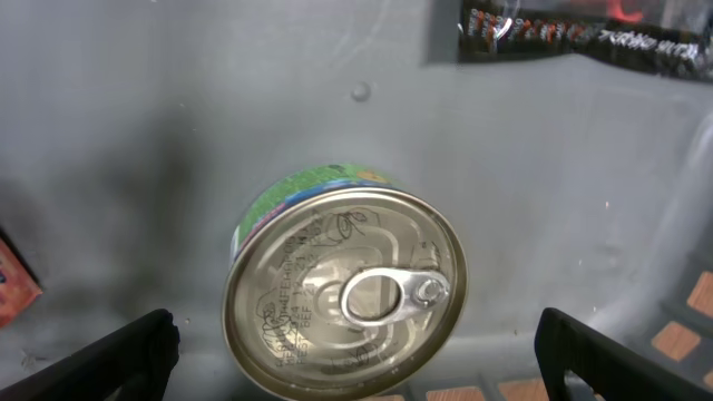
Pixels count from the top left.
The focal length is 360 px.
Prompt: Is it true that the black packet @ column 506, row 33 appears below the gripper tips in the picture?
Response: No.

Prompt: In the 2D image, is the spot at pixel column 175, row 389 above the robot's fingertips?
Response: No.

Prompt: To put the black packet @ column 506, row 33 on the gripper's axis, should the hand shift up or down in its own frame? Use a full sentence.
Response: For pointing at the black packet @ column 506, row 33, the required vertical shift in the gripper's own frame is up.

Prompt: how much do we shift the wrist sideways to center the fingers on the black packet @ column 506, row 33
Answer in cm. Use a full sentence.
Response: I need to move sideways to line up with the black packet @ column 506, row 33, and the move is 4.9 centimeters right.

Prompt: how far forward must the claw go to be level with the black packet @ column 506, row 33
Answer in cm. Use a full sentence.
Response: Moving straight along its axis, the tool tip reaches the level of the black packet @ column 506, row 33 after 5.8 centimeters.

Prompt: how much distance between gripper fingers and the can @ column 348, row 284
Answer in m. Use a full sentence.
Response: The gap between the jaw tips and the can @ column 348, row 284 is about 0.014 meters.

